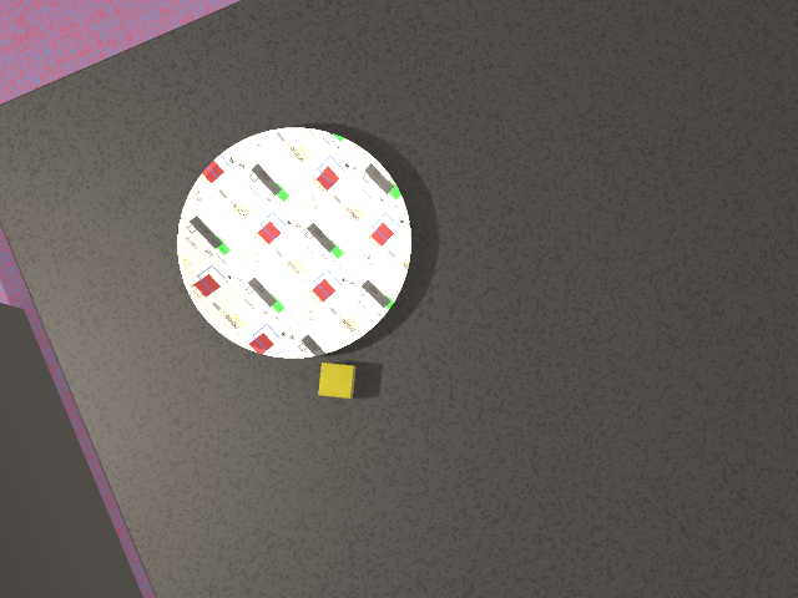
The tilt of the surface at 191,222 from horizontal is 37 degrees.
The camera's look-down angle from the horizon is 84 degrees.
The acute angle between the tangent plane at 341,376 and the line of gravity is 90 degrees.
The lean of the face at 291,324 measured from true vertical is 58 degrees.
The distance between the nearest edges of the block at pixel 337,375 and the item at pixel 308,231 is 7 mm.
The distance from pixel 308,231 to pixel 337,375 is 144 mm.
